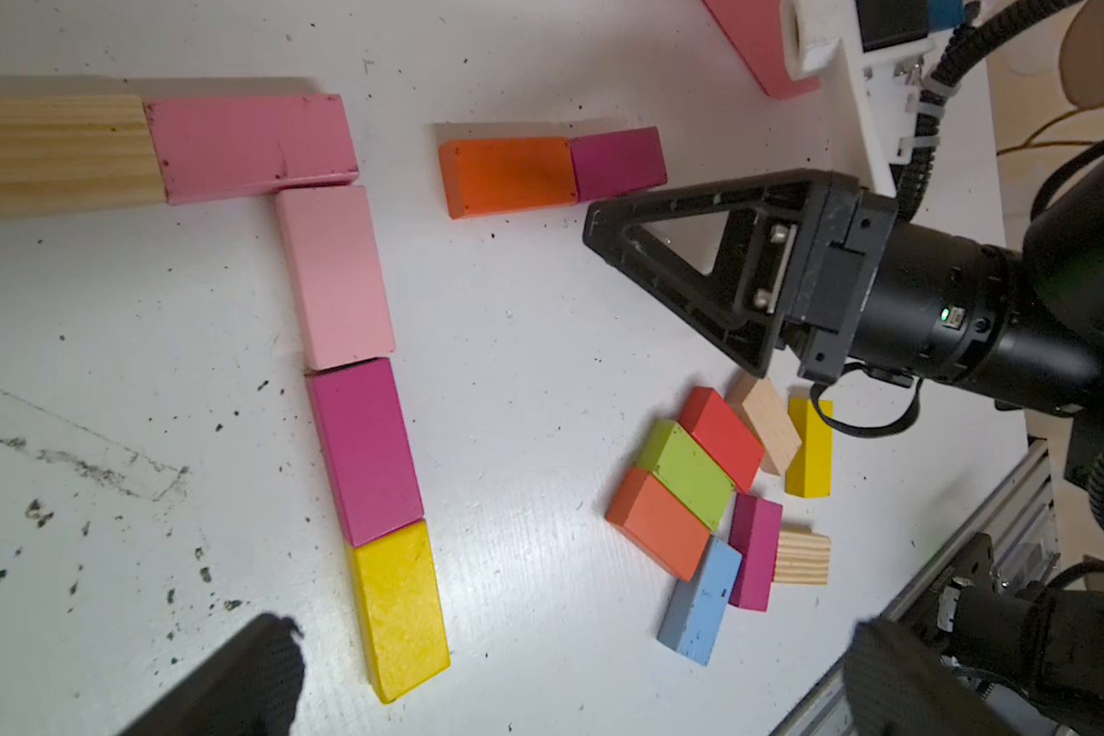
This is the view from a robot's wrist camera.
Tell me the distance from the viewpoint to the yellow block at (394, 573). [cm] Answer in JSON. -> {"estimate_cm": 21.9}
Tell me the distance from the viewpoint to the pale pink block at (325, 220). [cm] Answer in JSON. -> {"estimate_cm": 20.7}
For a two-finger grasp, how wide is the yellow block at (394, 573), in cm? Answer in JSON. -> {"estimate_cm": 2.9}
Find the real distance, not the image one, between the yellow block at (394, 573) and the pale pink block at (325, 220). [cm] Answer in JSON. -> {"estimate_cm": 12.6}
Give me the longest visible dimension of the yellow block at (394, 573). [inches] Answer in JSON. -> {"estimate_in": 2.2}
